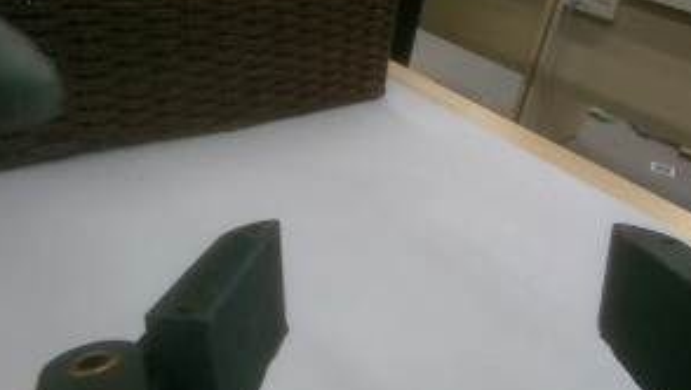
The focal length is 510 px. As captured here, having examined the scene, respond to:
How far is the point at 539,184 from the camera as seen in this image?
0.439m

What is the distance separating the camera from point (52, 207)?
33.9 cm

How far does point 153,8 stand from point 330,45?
0.522 feet

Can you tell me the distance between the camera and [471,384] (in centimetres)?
25.3

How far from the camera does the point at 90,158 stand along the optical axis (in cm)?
39.2

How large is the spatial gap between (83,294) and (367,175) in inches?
8.64

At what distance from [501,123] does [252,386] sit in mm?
557

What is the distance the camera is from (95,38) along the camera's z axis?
36.2 centimetres

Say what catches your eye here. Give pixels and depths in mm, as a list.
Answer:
- basket (170, 55): 395 mm

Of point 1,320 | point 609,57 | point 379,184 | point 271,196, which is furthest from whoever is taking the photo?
point 609,57

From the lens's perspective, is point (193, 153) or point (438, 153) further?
point (438, 153)

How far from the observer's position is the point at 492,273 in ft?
1.079

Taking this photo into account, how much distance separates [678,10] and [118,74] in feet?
4.925

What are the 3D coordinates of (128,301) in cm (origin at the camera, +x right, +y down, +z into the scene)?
(-11.4, 5.7, 27.9)

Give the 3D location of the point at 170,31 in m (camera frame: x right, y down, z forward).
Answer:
(-0.124, -0.117, 0.386)

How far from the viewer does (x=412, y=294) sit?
11.97 inches

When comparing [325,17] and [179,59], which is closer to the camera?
[179,59]

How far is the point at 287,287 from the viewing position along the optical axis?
0.300 meters
